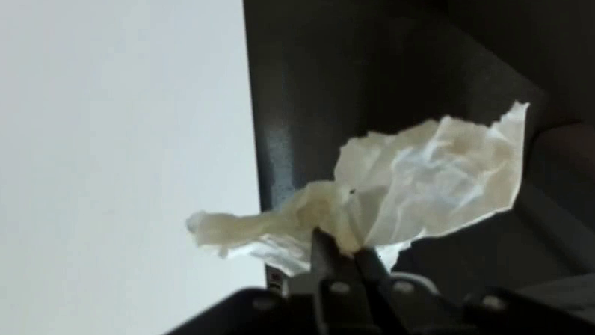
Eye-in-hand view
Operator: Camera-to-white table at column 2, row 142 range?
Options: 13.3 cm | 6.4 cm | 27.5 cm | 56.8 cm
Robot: 27.5 cm
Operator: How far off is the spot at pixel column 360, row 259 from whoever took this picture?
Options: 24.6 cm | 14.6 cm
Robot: 14.6 cm
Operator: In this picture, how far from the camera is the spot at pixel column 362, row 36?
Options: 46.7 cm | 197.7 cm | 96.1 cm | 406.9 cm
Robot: 96.1 cm
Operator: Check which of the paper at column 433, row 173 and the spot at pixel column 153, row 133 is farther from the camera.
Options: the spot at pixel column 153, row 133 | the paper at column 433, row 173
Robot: the spot at pixel column 153, row 133
